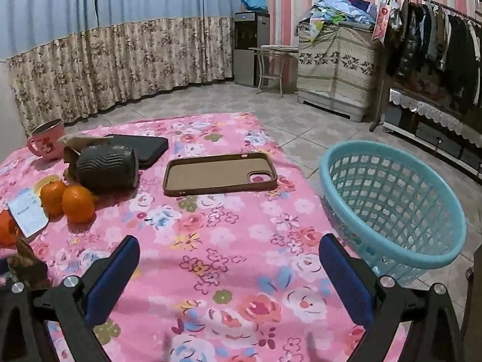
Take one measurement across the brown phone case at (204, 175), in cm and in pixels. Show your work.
Real size ≈ 15.4 cm
Edges: (163, 178), (275, 170)
Apparent size = sqrt((275 - 163)^2 + (178 - 170)^2) = 112 px
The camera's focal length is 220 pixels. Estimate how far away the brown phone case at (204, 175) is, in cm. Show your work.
Depth = focal length * real size / apparent size = 220 * 15.4 / 112 = 30.2 cm
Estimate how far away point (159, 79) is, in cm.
238.5
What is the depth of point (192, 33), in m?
2.323
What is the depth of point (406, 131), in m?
1.445
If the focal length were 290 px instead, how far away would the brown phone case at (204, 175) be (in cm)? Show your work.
Depth = focal length * real size / apparent size = 290 * 15.4 / 112 = 39.9 cm
